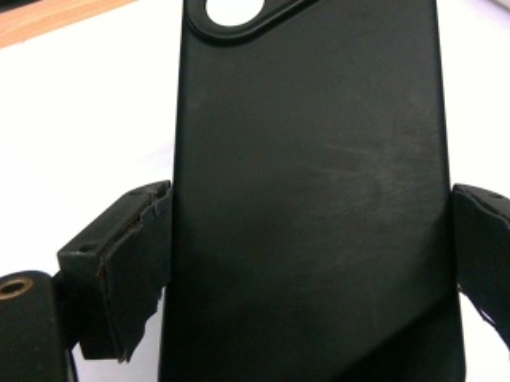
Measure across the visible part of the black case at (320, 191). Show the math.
Real span ≈ 7.8 cm
Endpoints: (176, 191), (448, 191)
Apparent span = 448 − 176 = 272 px
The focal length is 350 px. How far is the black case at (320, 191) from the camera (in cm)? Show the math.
Depth = focal length × real span / apparent span = 350 × 7.8 / 272 = 10.0 cm
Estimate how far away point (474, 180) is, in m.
0.223
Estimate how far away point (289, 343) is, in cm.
9.1
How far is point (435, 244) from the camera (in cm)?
9.5
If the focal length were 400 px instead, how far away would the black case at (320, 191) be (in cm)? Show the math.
Depth = focal length × real span / apparent span = 400 × 7.8 / 272 = 11.5 cm
